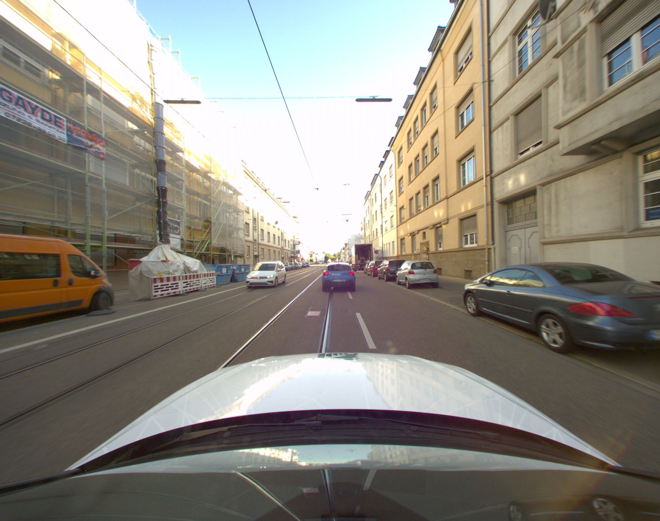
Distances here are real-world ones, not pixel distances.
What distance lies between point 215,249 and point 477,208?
929 inches

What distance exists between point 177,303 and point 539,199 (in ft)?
46.8

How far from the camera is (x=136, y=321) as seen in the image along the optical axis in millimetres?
6781

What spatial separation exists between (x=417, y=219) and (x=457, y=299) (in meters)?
14.5

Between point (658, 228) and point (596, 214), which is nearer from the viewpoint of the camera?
point (658, 228)

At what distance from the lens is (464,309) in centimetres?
738

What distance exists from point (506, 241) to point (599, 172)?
455cm

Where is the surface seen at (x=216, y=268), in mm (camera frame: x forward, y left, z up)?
(20303, 9681, -796)

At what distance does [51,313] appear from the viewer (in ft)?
22.5

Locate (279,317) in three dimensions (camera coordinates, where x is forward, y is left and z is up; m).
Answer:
(6.85, 1.52, -1.61)

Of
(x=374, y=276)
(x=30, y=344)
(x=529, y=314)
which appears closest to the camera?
(x=529, y=314)

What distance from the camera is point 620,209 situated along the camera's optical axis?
255 inches

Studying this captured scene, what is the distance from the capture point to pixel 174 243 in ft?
53.4

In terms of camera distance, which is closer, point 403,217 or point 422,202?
point 422,202

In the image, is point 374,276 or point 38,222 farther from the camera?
point 374,276

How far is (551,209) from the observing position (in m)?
8.57

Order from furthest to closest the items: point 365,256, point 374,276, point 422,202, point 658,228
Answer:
point 365,256 > point 374,276 > point 422,202 > point 658,228

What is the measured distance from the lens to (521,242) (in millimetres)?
10350

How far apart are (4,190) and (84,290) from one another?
5.98 metres

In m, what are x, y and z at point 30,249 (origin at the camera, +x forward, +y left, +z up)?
(6.42, 7.90, 0.23)

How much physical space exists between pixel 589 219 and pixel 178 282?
16.3m

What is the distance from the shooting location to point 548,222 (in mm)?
8686

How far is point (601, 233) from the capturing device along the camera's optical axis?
689 cm
